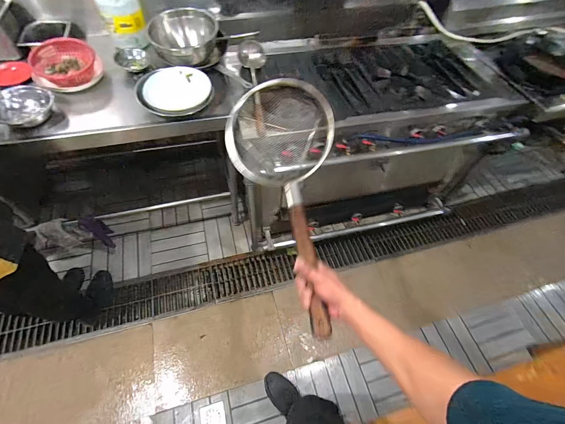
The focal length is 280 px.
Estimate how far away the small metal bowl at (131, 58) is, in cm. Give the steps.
Edges: (113, 58), (149, 58)
Actual size ≈ 13.5 cm
Size in pixels = 149 - 113 = 36 px
Distance from the camera = focal length * actual size / size in pixels = 280 * 13.5 / 36 = 105.0 cm
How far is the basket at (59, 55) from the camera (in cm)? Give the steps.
Edges: (27, 58), (97, 58)
Actual size ≈ 24.7 cm
Size in pixels = 97 - 27 = 70 px
Distance from the camera = focal length * actual size / size in pixels = 280 * 24.7 / 70 = 98.8 cm
